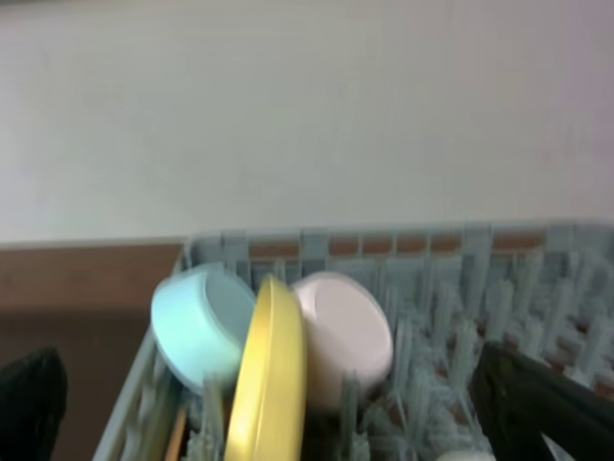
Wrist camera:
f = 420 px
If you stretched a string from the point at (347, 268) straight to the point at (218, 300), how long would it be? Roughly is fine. They're about 19 cm apart.
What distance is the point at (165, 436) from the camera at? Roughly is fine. Looks like 33 cm.
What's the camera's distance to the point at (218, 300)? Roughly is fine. The point at (218, 300) sits about 36 cm away.
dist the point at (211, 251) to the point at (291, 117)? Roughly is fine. I'd say 24 cm.
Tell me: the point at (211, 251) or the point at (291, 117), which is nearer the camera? Pretty sure it's the point at (211, 251).
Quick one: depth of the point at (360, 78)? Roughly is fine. It's 57 cm away.
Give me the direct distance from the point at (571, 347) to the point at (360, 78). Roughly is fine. roughly 40 cm
